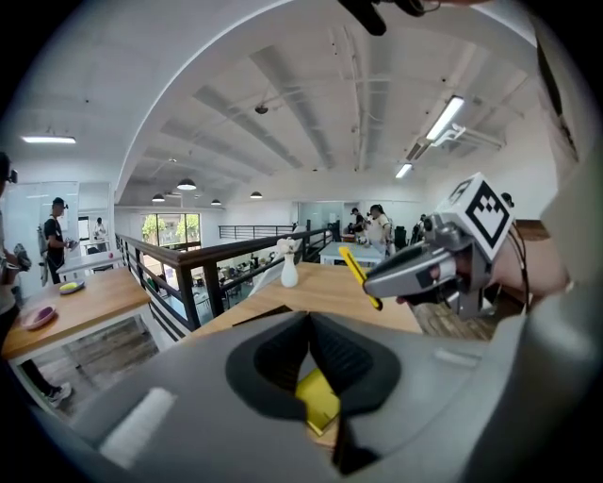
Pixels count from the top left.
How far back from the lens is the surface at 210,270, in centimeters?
64.1 cm.
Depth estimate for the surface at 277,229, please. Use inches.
260.3 in.
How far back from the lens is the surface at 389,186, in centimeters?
507.6 cm.
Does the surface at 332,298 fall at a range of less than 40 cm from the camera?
No.
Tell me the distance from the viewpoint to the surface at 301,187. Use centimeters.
610.2 cm.
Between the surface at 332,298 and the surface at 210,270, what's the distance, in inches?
25.3 in.
